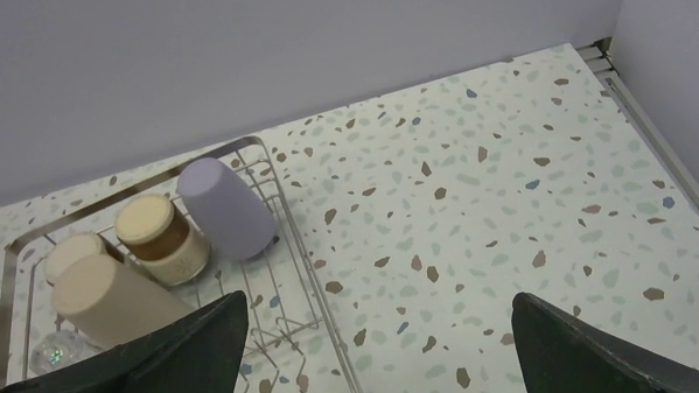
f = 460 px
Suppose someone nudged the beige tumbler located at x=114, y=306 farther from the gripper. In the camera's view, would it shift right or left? Left
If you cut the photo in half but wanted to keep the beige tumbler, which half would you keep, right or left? Left
